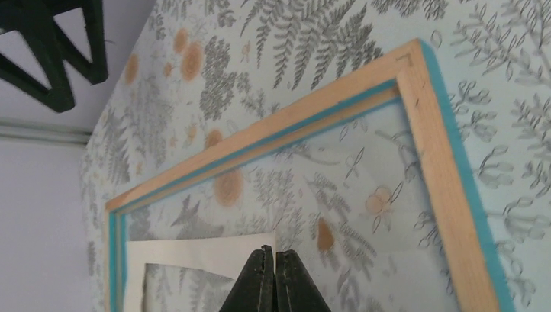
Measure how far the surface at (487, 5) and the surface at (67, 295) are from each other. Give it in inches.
about 23.8 in
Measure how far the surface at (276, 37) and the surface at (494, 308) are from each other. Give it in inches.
about 8.5 in
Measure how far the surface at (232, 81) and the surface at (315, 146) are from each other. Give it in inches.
about 4.5 in
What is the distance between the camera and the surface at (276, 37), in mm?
about 257 mm
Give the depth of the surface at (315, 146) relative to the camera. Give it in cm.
about 22.1 cm
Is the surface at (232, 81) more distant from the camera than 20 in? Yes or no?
no
